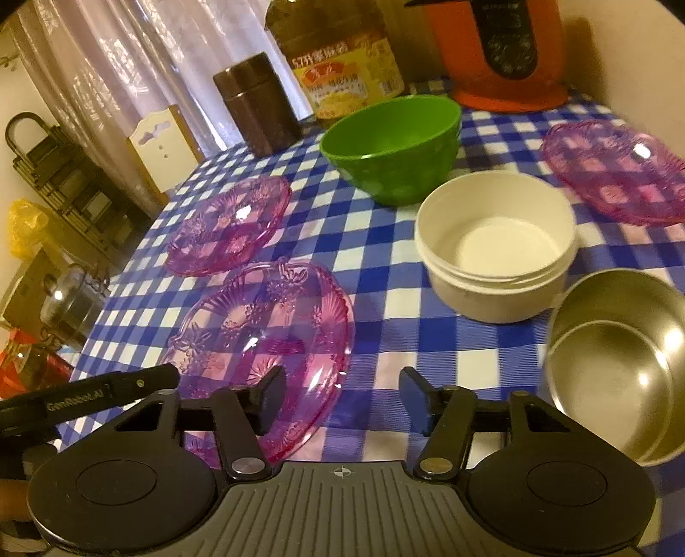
Where along the depth axis is the point at (281, 243), counting from the camera (cm)?
Answer: 35.1 centimeters
Checking: how far is the point at (113, 212) from my camera right now (cm)?
Answer: 181.8 centimeters
Between the point at (324, 538) and the point at (98, 239), which is further from where the shot was taken?
Answer: The point at (98, 239)
Depth estimate for the point at (258, 393), please. (Unit: cm)
Answer: 9.7 centimeters
How far do you reckon the point at (113, 212) is from the point at (98, 239) (cm)?
Answer: 28.1 centimeters
